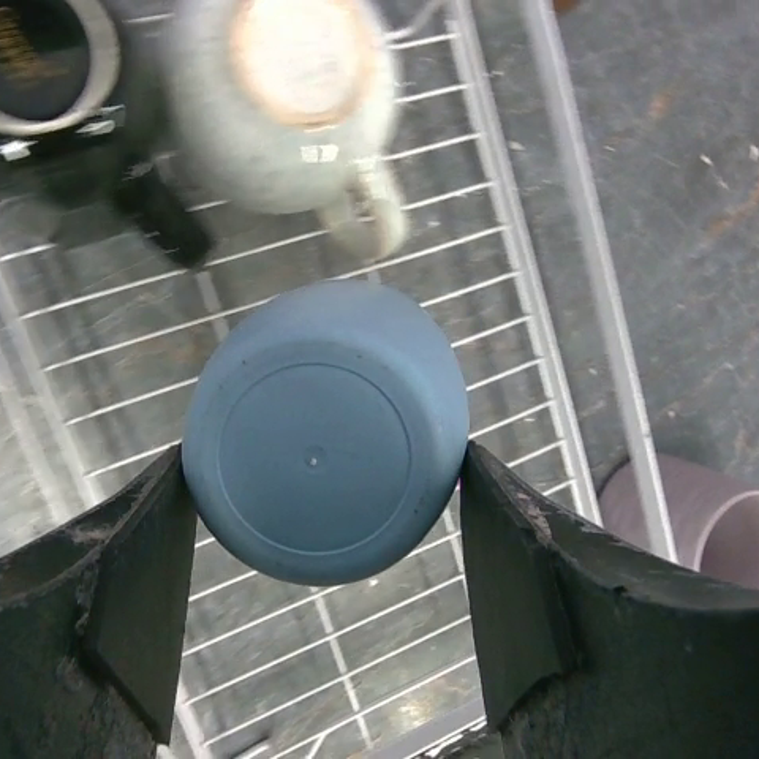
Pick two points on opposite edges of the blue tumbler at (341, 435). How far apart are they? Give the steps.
Actual span ~ 5.3 cm
Edges: (194, 395), (459, 467)
Span in the image = sqrt((459 - 194)**2 + (467 - 395)**2) = 275 px
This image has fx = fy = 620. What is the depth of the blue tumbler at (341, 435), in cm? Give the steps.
Distance from the camera = focal length * actual span / span in the image = 620 * 5.3 / 275 = 11.9 cm
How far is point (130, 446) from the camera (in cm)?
33.8
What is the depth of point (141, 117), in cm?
19.8
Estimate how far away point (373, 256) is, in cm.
28.7
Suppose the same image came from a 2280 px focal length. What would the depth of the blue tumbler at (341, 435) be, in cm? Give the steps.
Distance from the camera = focal length * actual span / span in the image = 2280 * 5.3 / 275 = 43.9 cm
